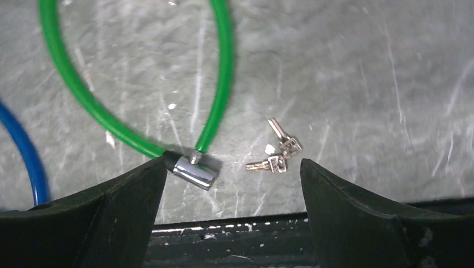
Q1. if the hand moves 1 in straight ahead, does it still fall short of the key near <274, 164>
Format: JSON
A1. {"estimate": true}

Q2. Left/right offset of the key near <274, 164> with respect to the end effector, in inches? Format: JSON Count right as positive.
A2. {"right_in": 1.5}

